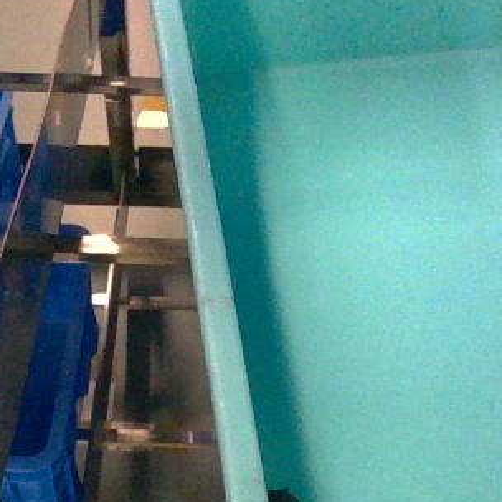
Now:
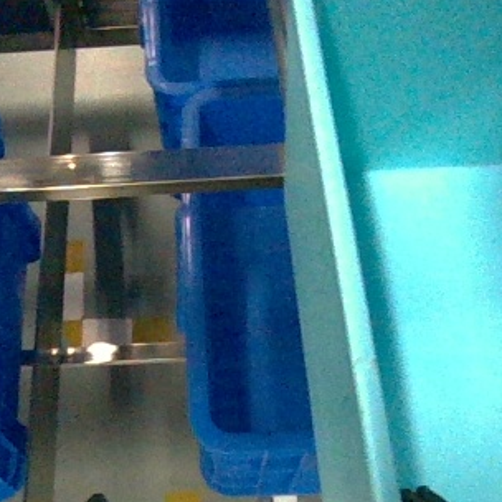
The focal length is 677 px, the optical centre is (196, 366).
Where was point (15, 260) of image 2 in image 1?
[88, 345]
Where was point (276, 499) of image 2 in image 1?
out of view
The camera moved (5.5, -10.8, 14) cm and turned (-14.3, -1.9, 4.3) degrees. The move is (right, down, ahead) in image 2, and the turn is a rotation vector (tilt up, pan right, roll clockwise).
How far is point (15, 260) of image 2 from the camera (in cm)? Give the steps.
Match in image 1: (88, 345)
Lens distortion: small
Without the rotation = (88, 345) rotated by (14.3, 1.9, -4.3) degrees = (99, 179)
Disparity in x = 99 - 15 = 84 px
Pixels from centre = 99 - 196 = -97 px
Depth = (focal length × move right - pixels from centre × move ahead) / disparity = (677 × 5.5 - (-97) × 14) / 84 = (3723.5 - (-1358)) / 84 = 5081.5 / 84 = 60.5 cm
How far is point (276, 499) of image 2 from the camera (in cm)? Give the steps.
Match in image 1: out of view, so can't triangulate
Estimated depth ≈ 58.9 cm
